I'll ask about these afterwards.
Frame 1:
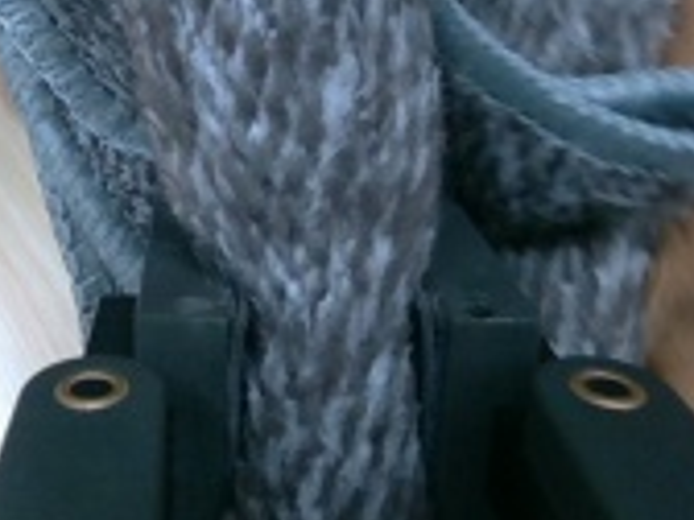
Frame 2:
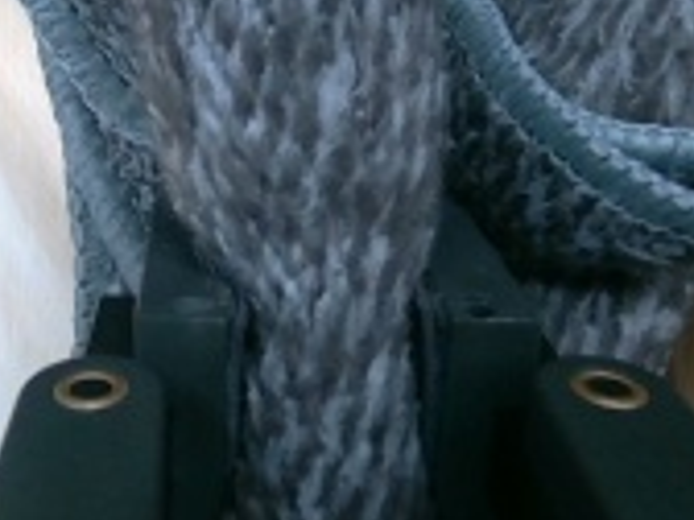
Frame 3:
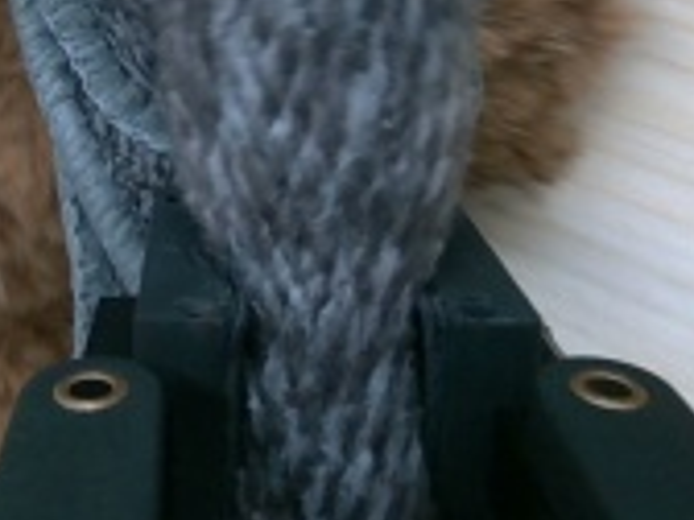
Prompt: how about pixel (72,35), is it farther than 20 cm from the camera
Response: no

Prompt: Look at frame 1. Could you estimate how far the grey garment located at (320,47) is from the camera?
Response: The grey garment located at (320,47) is at a depth of 8 cm.

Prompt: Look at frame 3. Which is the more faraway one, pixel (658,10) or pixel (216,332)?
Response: Of pixel (658,10) and pixel (216,332), the more distant from the viewpoint is pixel (658,10).

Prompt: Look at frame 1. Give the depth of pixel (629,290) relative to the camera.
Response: The camera is separated from pixel (629,290) by 11 cm.

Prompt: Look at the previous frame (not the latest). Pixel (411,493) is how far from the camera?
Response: Looking through the camera, pixel (411,493) is about 8 cm away.

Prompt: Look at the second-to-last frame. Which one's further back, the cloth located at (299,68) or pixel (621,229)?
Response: Comparing the cloth located at (299,68) with pixel (621,229), the object at greater depth is pixel (621,229).

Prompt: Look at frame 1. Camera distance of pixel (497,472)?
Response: The distance from the camera to pixel (497,472) is 8 cm.

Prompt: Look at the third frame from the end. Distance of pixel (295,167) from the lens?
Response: The camera is separated from pixel (295,167) by 8 cm.

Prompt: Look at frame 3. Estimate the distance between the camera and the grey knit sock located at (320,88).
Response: Judging by eye, the grey knit sock located at (320,88) is 7 cm from the camera.

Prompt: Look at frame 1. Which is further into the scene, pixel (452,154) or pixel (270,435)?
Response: Ranking pixel (452,154) and pixel (270,435) by depth, the farther comes out as pixel (452,154).

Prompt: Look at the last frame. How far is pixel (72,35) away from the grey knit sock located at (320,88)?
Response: The real-world distance between pixel (72,35) and the grey knit sock located at (320,88) is approximately 3 cm.

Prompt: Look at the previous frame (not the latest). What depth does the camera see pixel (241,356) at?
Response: Measured from the camera, pixel (241,356) is 8 cm away.

